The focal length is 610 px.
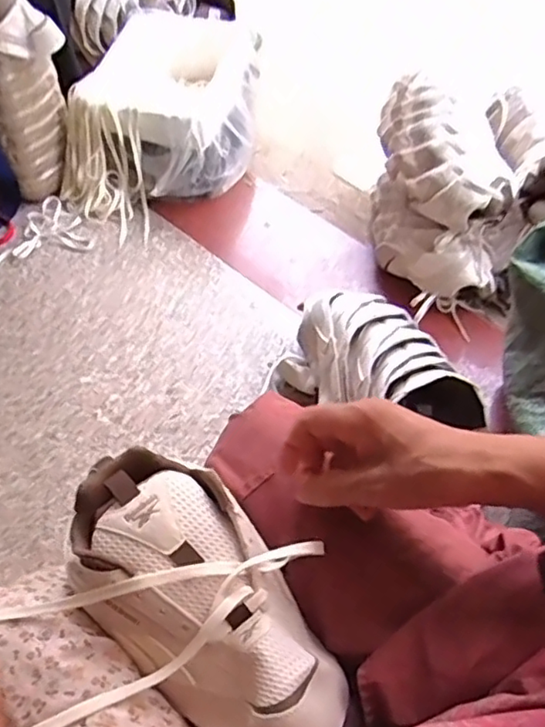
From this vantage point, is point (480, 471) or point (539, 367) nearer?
point (480, 471)

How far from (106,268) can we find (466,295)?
26.49 inches

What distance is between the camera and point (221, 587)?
0.361 metres

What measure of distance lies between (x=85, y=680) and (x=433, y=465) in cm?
24.3

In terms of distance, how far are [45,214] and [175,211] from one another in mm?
263

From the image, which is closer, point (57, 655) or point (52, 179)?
point (57, 655)

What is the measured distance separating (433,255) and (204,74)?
71.2cm

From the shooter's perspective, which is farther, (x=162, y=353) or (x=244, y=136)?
(x=244, y=136)

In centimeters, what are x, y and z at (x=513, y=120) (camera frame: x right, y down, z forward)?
(41.6, -40.4, 116.8)

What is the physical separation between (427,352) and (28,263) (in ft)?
2.575

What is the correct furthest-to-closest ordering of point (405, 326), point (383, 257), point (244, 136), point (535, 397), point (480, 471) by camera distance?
point (244, 136) > point (383, 257) > point (405, 326) > point (535, 397) > point (480, 471)

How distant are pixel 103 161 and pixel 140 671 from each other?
1130mm

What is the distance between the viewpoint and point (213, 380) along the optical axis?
3.430 feet

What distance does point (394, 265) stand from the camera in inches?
45.97

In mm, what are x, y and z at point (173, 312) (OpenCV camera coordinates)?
(-181, -81, 1145)

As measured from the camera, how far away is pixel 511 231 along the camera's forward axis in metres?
1.144

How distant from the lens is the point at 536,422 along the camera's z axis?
606 millimetres

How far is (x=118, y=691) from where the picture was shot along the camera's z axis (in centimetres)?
33.6

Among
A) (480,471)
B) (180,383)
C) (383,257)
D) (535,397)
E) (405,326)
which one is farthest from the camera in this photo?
(383,257)

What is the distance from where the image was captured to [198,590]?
1.180 feet

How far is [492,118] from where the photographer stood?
1157 mm

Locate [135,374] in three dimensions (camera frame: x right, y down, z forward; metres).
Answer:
(-0.233, 0.027, 1.051)

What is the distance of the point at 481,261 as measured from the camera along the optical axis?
42.81 inches
